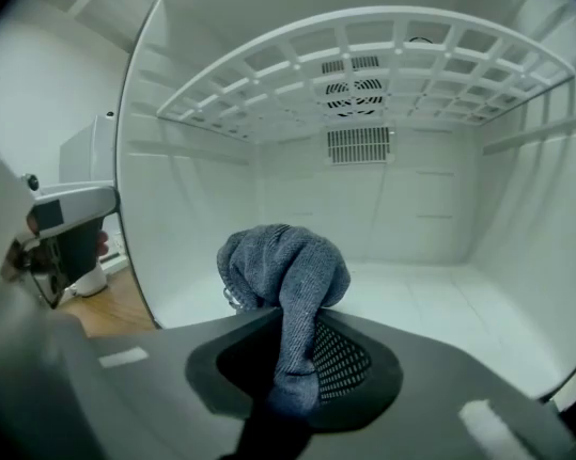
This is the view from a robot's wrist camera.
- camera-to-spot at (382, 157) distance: 19.4 cm
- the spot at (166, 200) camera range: 14.7 cm
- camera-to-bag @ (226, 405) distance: no bag in view
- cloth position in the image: (285, 270)
